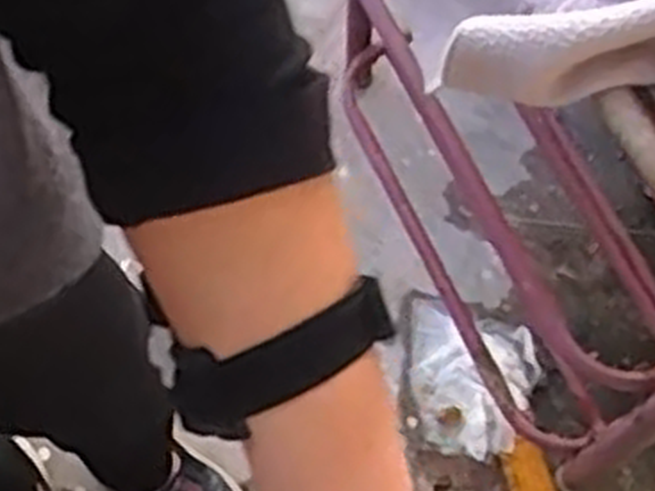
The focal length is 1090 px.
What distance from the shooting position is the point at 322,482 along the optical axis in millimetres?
367

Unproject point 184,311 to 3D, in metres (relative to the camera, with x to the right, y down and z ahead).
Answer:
(-0.049, 0.022, 0.369)

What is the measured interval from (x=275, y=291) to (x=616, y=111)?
332 mm

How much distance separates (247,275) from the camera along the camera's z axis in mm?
349

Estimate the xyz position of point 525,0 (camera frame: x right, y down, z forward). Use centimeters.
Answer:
(11.8, -14.6, 65.6)

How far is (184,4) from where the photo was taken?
0.335 meters

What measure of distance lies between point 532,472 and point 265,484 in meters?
0.863

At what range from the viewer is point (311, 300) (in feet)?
1.148

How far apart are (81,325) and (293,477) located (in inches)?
18.13

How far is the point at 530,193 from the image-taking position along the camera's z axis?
131.0 cm

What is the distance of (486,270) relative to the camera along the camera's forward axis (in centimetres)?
128.0

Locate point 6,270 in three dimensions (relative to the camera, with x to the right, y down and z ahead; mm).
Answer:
(-116, 9, 388)

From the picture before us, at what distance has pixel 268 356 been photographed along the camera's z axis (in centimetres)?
37.5

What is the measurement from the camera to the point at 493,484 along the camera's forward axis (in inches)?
46.92

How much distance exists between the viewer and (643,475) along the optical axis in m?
1.198
